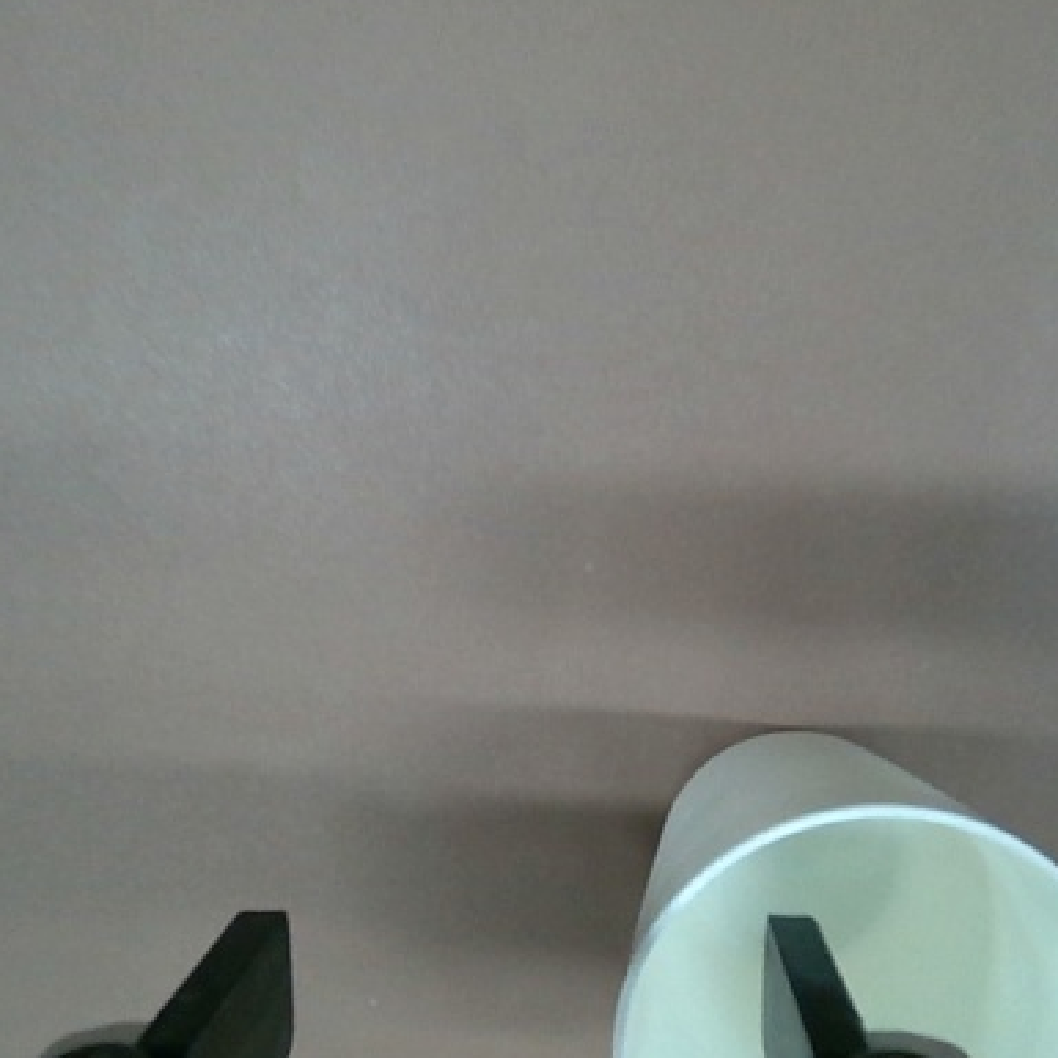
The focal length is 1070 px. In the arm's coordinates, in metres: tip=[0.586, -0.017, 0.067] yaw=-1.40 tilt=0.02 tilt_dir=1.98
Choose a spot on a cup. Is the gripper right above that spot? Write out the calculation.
Cup: pixel (971, 943)
Going straight down, the gripper lands at: (552, 839)
Error right in the picture ~ 0.083 m
Error up in the picture ~ -0.012 m
Picture right, in the arm's axes = (cos(yaw), sin(yaw)) = (cos(-1.40), sin(-1.40)) = (0.170, -0.985)
Picture up, in the arm's axes = (-sin(yaw), cos(yaw)) = (0.985, 0.170)
Move = error right * picture right + error up * picture up = 0.083 * (0.170, -0.985) + (-0.012) * (0.985, 0.170) = (0.002, -0.084) m
New position = tip + move = (0.586, -0.017) + (0.002, -0.084) = (0.588, -0.101) m
Distance to move = sqrt(0.002**2 + (-0.084)**2) = 0.084 m
Lined up (within 0.02 m)? 0.084 >= 0.02, so no
